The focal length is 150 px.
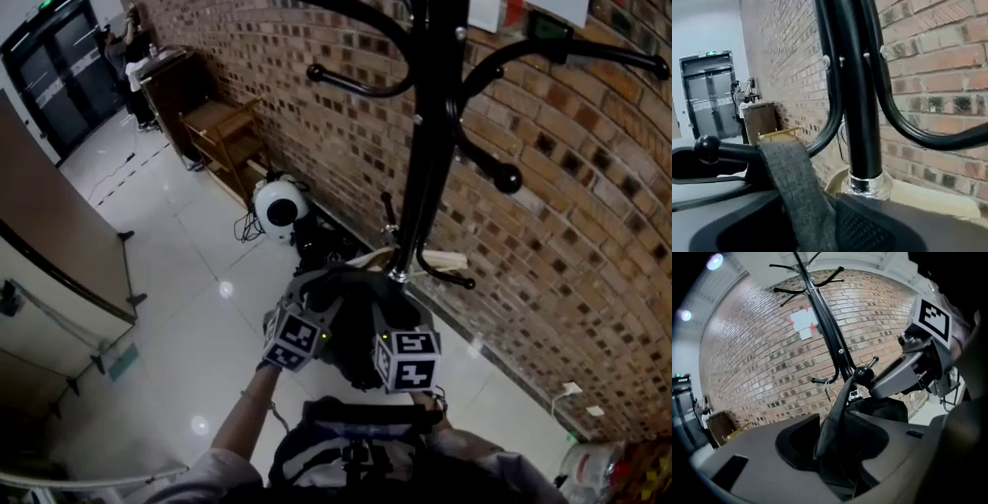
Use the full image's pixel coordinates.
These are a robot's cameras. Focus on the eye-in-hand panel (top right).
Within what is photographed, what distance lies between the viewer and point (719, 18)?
3707 mm

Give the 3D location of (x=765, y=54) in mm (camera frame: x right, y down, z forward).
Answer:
(-943, -1065, 2026)

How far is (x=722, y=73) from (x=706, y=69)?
1.934 ft

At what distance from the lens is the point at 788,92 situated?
1.497 m

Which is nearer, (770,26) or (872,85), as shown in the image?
(872,85)

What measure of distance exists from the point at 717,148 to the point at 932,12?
54.0 cm

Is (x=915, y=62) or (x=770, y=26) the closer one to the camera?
(x=915, y=62)

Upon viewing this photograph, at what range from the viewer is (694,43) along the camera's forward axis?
352.6 cm

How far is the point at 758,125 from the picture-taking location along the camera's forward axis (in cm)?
187.2

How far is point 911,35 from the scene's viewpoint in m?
0.406

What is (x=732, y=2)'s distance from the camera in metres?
3.726

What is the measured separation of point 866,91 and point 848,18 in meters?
0.060

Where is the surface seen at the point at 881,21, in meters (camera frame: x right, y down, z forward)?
(0.187, -0.363, 0.470)

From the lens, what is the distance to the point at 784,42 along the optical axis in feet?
4.150

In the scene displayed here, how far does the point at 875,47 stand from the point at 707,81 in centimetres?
581.9

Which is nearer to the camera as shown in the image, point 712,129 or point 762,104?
point 762,104

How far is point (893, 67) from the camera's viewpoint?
1.631ft

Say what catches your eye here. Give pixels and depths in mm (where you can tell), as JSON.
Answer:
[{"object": "hook knob", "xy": [706, 147], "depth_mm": 95}, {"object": "grey webbing strap", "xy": [795, 196]}]
